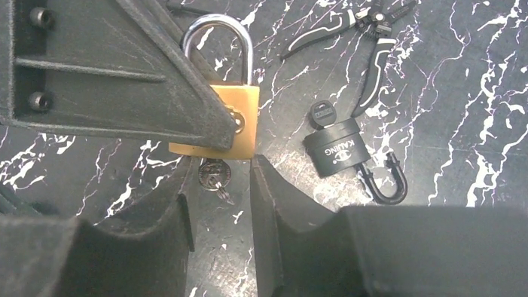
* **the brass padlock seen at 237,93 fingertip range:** 1.4 in
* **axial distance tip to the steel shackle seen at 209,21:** 1.3 in
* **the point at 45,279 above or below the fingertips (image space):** below
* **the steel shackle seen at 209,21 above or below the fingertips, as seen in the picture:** above
